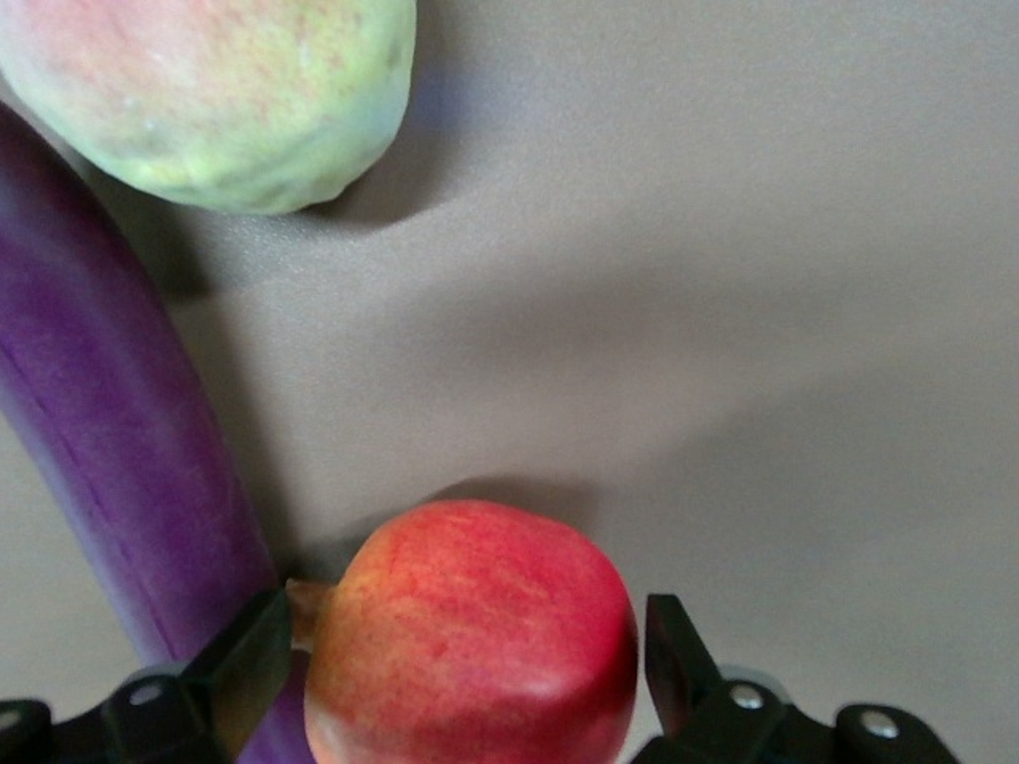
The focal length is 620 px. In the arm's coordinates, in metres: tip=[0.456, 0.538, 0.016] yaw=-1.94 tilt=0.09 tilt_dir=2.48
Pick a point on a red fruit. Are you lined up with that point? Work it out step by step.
Red fruit: pixel (478, 637)
Spot straight below the gripper: (472, 608)
Error right in the picture ~ 0.005 m
Error up in the picture ~ 0.018 m (as if seen from straight overhead; perspective puts the point's pixel below the landing spot)
Picture right, in the arm's axes = (cos(yaw), sin(yaw)) = (cos(-1.94), sin(-1.94)) = (-0.361, -0.933)
Picture up, in the arm's axes = (-sin(yaw), cos(yaw)) = (0.933, -0.361)
Move = error right * picture right + error up * picture up = 0.005 * (-0.361, -0.933) + 0.018 * (0.933, -0.361) = (0.015, -0.011) m
Goal = tip + move = (0.456, 0.538) + (0.015, -0.011) = (0.471, 0.527) m
Length of the move = sqrt(0.015**2 + (-0.011)**2) = 0.019 m
Lined up (within 0.02 m)? 0.019 < 0.02, so yes
